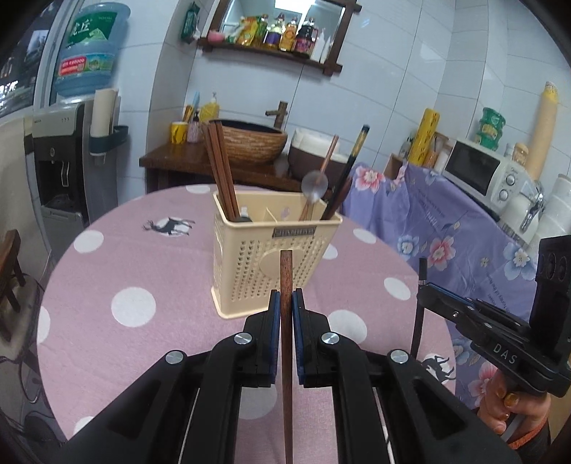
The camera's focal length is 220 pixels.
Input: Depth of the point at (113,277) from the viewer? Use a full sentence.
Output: The range from the camera to the point at (113,277) is 10.5 inches.
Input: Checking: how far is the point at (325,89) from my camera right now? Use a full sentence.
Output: From the lens, the point at (325,89) is about 40.7 inches away.
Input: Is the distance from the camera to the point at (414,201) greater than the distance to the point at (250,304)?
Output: Yep.
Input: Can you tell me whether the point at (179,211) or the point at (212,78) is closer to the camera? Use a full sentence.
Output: Weighing the point at (179,211) against the point at (212,78) for camera distance, the nearer is the point at (179,211).
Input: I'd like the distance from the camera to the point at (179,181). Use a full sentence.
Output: The distance from the camera to the point at (179,181) is 33.7 inches.
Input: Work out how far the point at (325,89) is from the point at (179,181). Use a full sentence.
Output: The 3D distance between the point at (325,89) and the point at (179,181) comes to 35.3 inches.
